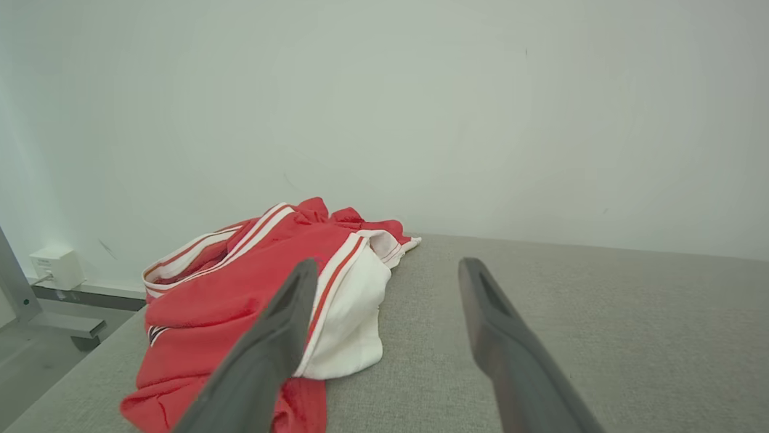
Hey, how wide's the small white box?
A) 97 mm B) 56 mm
A
nearer the camera? the garment or the small white box
A) the small white box B) the garment
B
